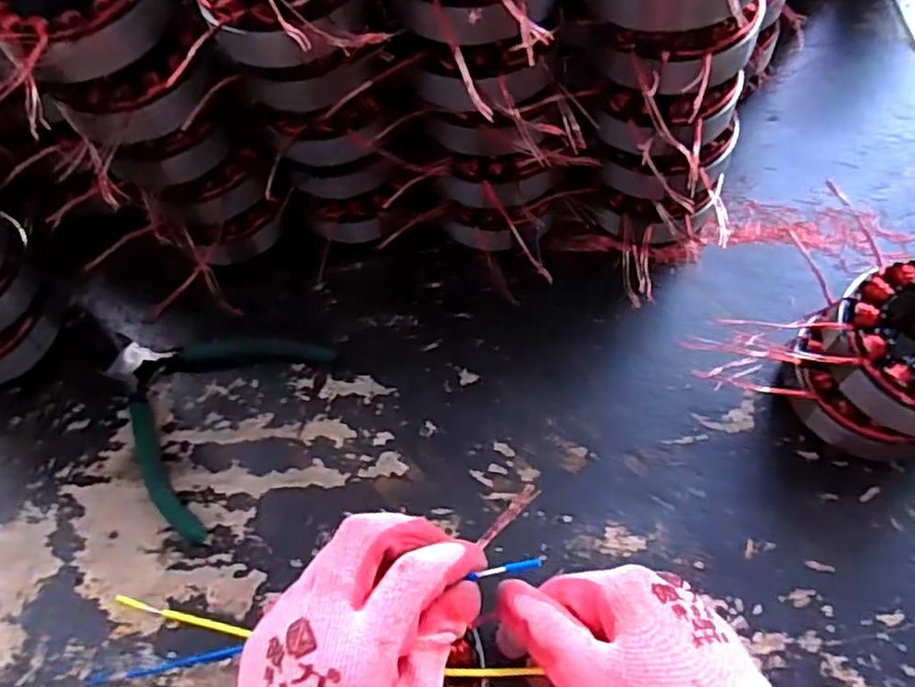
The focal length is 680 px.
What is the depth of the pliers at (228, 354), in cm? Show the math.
Opposite edges: (115, 358), (334, 358)
Actual size across the view ≈ 13.5 cm
Size in the image = 334 - 115 = 219 px
Distance from the camera = focal length * actual size / size in the image = 680 * 13.5 / 219 = 41.9 cm
